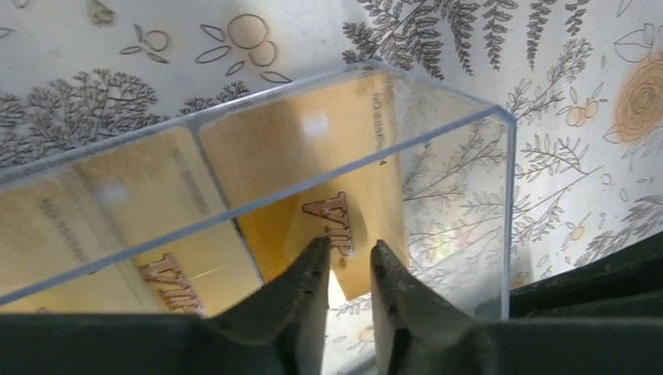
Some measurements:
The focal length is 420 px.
Estimate how far the point at (487, 57) lies from the point at (243, 67) in the physical scene. In meters, please. Tell me briefly. -> About 0.091m.
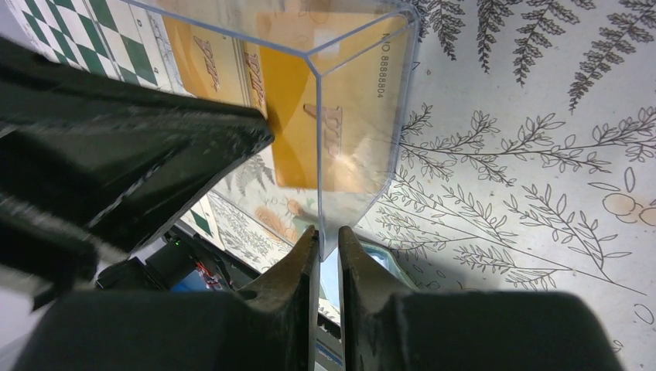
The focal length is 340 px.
Estimate how far the point at (221, 250) lies from the point at (204, 256) in the physical scene. In meters, please. Tell me briefly. -> About 0.071m.
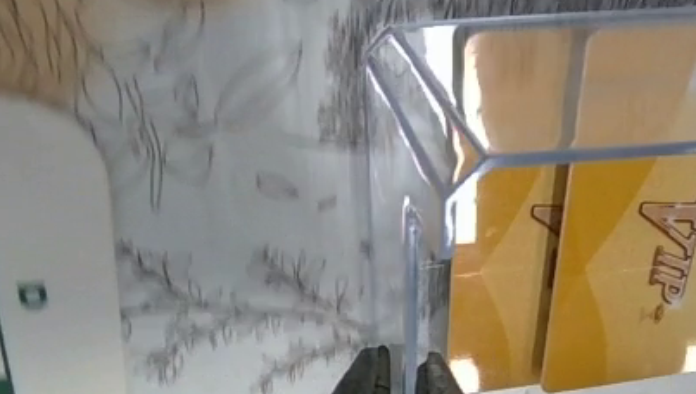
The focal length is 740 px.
Estimate how far the point at (686, 45) lies from the point at (170, 133) in the physical scene. In meters, please. Tell me briefly. -> About 0.105m.
